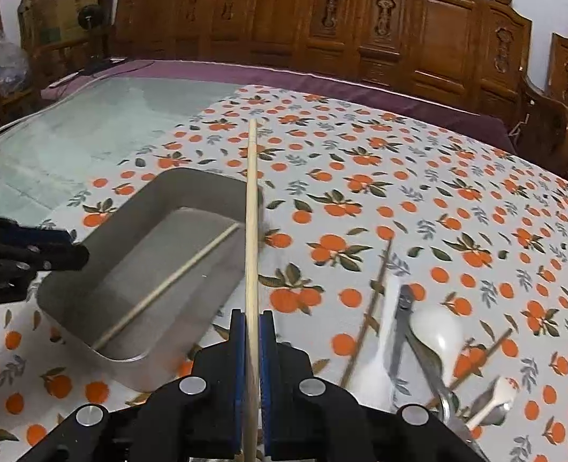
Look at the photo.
Operator: Where along the depth axis is pixel column 80, row 401, counting from the camera in mm?
Robot: approximately 193 mm
Operator: Pixel column 81, row 94 — depth in mm?
Robot: approximately 759 mm
Operator: Compared to pixel column 235, row 181, how much farther from the lens is pixel column 464, row 18 in mm?
Robot: approximately 601 mm
Operator: What distance separates pixel column 207, row 365 from the camera in mm?
Robot: approximately 88 mm
Operator: Between pixel column 288, row 372 and pixel column 80, row 401, what's the distance in mm?
Robot: approximately 208 mm
Operator: Can you see whether pixel column 288, row 372 or pixel column 31, row 231 is farther from the camera?
Robot: pixel column 31, row 231
